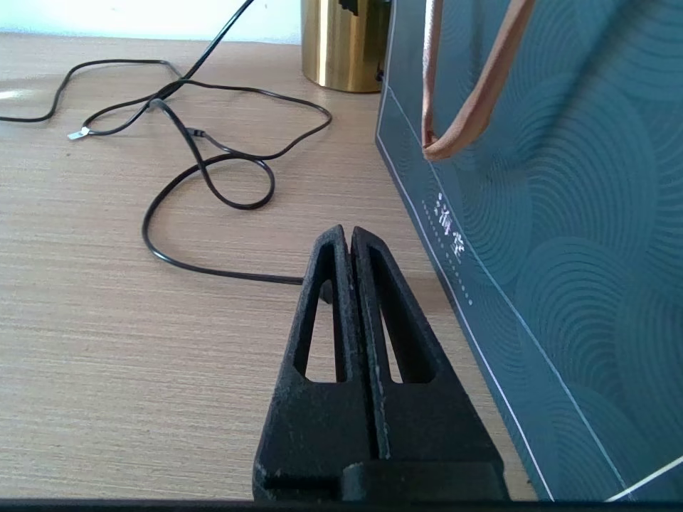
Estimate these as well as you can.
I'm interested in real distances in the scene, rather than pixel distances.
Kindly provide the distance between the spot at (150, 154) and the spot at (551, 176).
308 millimeters
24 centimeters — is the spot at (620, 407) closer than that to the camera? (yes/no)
yes
